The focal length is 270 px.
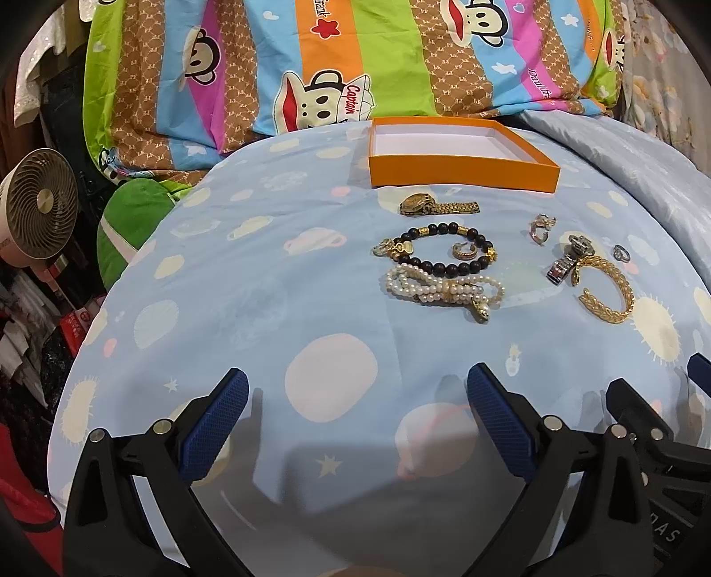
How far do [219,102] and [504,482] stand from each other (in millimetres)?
804

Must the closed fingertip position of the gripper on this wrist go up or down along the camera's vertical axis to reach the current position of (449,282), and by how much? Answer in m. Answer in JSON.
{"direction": "up", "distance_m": 0.038}

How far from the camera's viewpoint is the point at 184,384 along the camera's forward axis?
0.433ft

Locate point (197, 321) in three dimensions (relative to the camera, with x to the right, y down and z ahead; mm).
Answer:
(-108, 22, 164)

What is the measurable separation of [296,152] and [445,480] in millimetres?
420

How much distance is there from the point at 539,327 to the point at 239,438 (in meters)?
0.170

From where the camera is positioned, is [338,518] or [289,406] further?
[289,406]

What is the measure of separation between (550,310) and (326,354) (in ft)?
0.444

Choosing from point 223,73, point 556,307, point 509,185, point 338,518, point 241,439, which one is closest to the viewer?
point 338,518

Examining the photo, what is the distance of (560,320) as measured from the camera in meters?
0.129

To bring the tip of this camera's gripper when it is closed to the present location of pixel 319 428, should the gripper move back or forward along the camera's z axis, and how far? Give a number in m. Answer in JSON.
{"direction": "back", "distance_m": 0.019}

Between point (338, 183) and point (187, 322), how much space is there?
202 mm

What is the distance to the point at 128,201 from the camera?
417 millimetres

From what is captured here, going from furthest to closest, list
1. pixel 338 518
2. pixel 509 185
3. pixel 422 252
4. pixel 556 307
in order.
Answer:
1. pixel 509 185
2. pixel 422 252
3. pixel 556 307
4. pixel 338 518

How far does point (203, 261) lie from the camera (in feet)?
0.693

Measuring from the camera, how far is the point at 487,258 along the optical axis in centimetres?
16.5

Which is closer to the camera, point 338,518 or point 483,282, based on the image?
point 338,518

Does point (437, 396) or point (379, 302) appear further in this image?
point (379, 302)

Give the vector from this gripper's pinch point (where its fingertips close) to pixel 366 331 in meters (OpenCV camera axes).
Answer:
(0.006, -0.012, 0.015)

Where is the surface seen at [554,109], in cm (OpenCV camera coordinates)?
(50.7, -45.5, 44.2)

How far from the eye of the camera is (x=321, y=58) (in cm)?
43.5

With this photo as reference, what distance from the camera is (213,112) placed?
51.4 centimetres

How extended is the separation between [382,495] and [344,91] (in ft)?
2.096

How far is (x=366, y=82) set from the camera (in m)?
0.466

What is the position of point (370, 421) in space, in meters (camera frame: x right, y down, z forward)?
(0.007, 0.059, 0.111)

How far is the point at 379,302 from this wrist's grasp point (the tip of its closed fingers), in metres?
0.041

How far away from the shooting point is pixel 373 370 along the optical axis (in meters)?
0.129
